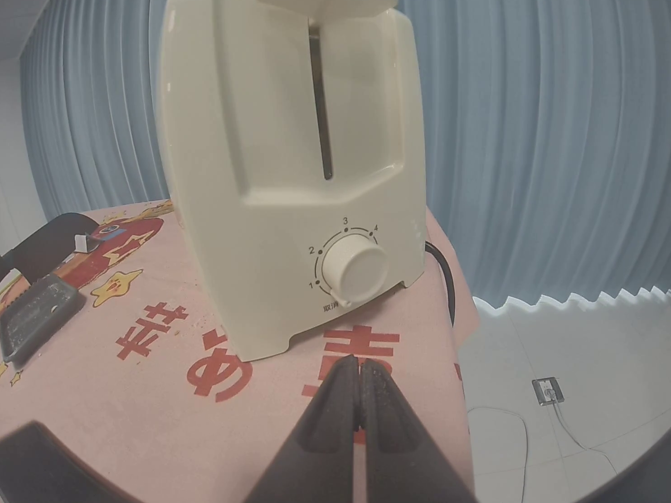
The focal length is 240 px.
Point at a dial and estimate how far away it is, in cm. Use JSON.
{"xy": [354, 270], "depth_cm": 10.0}
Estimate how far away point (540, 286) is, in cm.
99.1
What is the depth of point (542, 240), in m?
0.889
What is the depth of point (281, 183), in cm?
8.6
